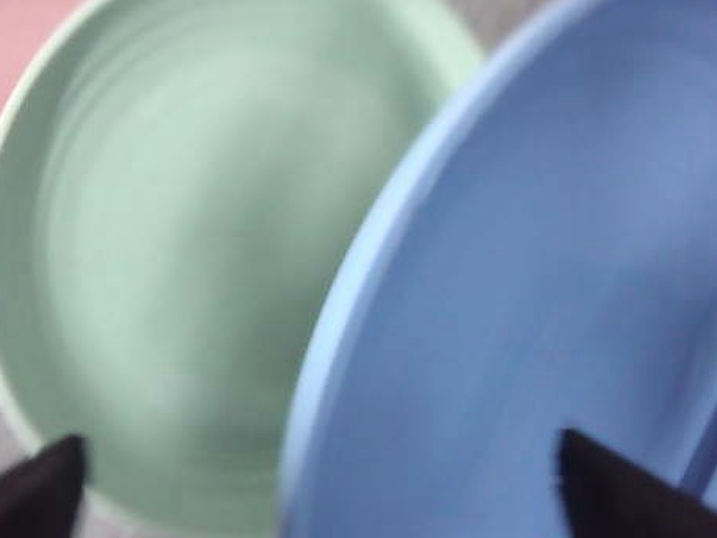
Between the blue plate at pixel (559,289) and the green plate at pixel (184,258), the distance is 125 mm.
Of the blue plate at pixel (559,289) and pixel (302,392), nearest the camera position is pixel (302,392).
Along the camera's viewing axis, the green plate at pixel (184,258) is 230 mm out.
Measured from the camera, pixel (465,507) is 153 mm away.
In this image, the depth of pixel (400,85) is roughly 257 mm.
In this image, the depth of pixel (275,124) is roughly 237 mm.
